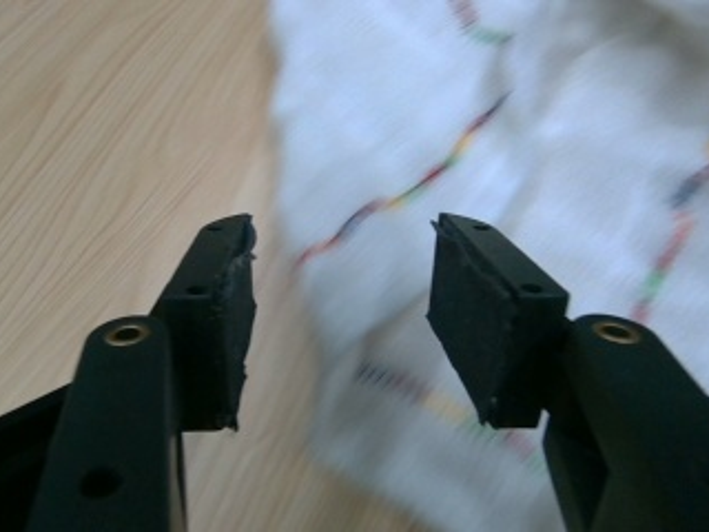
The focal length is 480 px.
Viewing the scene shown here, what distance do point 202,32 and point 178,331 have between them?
0.628 ft

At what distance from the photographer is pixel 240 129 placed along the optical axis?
190mm

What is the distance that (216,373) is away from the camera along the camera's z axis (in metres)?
0.078

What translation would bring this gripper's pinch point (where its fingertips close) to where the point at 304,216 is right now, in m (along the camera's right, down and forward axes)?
(-0.013, -0.013, 0.062)

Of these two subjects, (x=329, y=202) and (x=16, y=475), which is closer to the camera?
(x=16, y=475)

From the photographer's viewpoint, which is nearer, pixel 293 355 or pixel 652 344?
pixel 652 344

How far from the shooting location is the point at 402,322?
0.151 m

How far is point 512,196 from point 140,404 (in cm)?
14.3

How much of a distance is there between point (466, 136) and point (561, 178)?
36 millimetres

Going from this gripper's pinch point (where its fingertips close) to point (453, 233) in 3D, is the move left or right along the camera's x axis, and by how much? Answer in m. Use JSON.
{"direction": "right", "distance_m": 0.026}

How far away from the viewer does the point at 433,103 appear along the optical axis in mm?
190

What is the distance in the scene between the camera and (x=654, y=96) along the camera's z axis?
185 millimetres

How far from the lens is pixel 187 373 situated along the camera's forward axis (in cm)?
7.7

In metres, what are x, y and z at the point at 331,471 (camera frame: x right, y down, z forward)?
(-0.007, 0.057, 0.133)

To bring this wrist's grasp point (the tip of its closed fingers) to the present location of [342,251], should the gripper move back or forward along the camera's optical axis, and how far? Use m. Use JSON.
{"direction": "forward", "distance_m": 0.055}

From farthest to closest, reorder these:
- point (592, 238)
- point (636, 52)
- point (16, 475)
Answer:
point (636, 52)
point (592, 238)
point (16, 475)

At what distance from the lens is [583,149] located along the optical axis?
176 mm

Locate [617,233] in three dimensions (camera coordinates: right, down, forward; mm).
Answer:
(83, -10, 161)

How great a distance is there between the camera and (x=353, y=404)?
0.461 ft

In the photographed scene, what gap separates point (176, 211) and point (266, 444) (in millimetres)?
91

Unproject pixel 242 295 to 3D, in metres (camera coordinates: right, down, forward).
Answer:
(-0.022, 0.006, 0.092)

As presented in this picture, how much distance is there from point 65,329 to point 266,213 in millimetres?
80

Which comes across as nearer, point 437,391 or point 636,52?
point 437,391

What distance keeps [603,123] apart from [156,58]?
18.8cm

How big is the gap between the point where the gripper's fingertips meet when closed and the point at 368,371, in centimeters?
5.2

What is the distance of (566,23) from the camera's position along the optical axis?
8.02 inches

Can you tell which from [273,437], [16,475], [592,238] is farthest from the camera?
[592,238]
